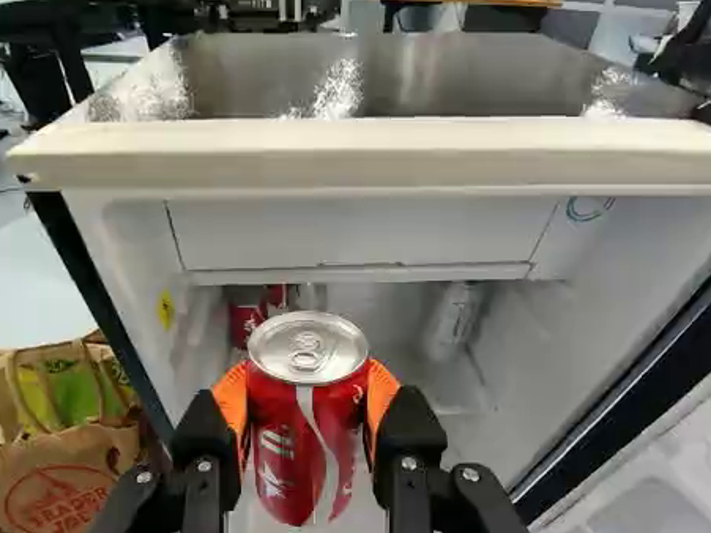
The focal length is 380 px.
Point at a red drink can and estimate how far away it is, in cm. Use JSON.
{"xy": [308, 366], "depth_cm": 15.6}
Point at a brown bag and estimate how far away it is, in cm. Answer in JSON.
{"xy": [24, 500], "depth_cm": 61.8}
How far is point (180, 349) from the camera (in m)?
0.363
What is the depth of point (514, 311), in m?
0.466
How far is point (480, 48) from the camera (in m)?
0.402
